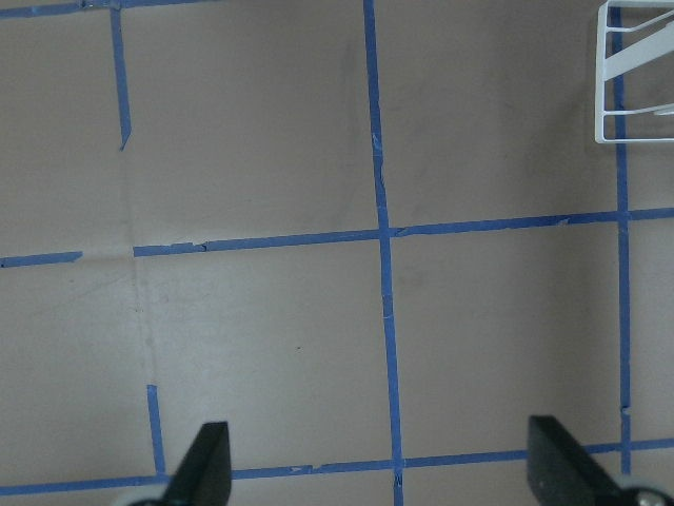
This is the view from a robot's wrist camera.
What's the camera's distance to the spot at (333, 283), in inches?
Looks like 19.3 inches.

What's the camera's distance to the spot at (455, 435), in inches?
Looks like 19.8 inches.

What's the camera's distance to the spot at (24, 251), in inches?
Looks like 19.1 inches.

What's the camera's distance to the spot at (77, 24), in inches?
Looks like 18.3 inches.

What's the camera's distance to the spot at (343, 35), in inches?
Looks like 18.4 inches.

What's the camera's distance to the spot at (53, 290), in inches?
Looks like 19.2 inches.

